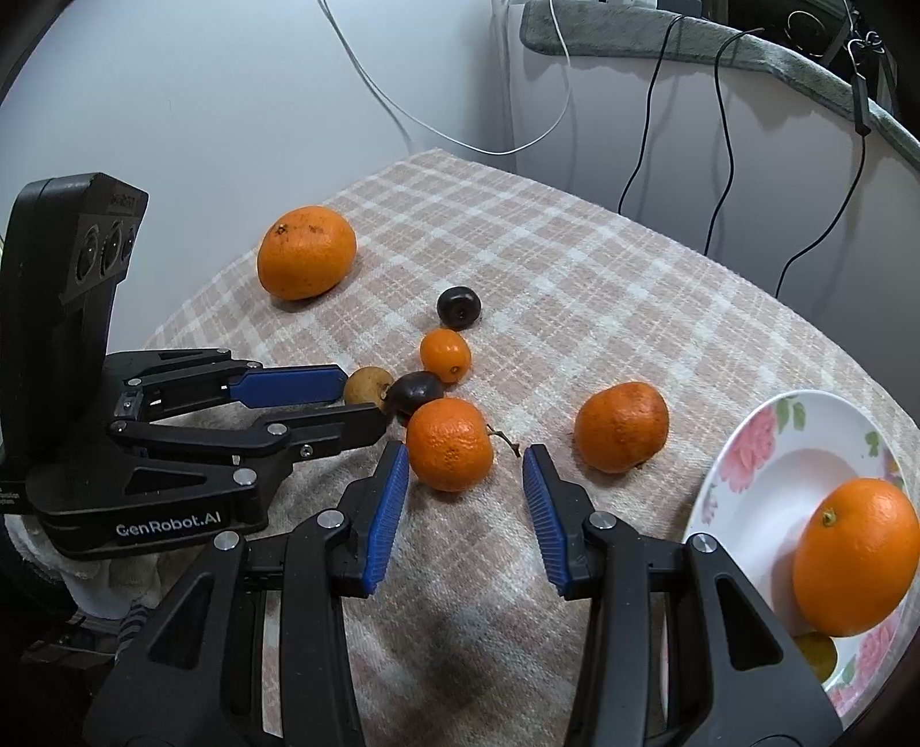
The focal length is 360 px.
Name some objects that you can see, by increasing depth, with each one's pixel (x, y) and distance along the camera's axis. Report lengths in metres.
- large orange fruit: [620, 427]; 0.117 m
- large orange fruit: [448, 445]; 0.123 m
- dark purple fruit: [409, 392]; 0.153 m
- large orange fruit: [443, 352]; 0.166 m
- dark purple fruit: [458, 308]; 0.189 m
- large orange fruit: [307, 251]; 0.200 m

